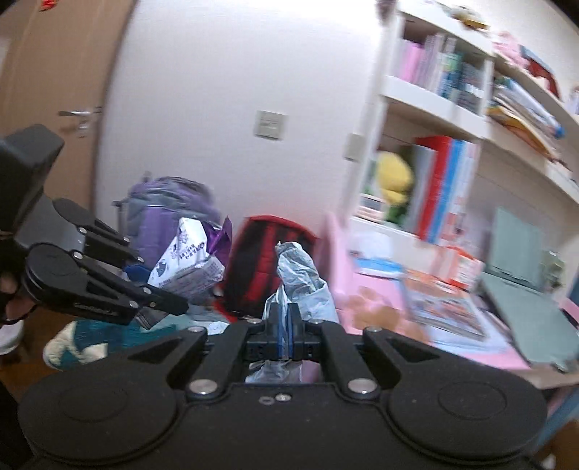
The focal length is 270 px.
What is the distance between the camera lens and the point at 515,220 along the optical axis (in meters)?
0.679

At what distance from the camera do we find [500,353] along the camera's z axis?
373 mm

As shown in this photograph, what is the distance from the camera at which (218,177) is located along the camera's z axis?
0.881 m

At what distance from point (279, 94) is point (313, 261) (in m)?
0.550

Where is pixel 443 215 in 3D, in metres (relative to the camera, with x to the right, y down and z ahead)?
(0.413, -0.078, 0.611)

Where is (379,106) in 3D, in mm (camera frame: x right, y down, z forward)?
(232, -339, 571)

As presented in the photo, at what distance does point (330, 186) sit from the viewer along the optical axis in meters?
0.852

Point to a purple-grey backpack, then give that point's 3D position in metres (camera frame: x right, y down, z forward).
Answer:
(162, 203), at (-0.343, -0.120, 0.710)

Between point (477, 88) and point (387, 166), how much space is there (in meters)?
0.374

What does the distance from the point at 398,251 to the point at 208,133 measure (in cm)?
70.1

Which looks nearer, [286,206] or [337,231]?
[337,231]

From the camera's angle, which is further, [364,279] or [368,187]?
[368,187]

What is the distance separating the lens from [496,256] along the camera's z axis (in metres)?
0.675

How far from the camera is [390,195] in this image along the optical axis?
2.193ft

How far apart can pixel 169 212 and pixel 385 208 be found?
0.588 metres

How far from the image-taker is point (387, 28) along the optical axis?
618mm

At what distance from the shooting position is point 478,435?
3.2 centimetres
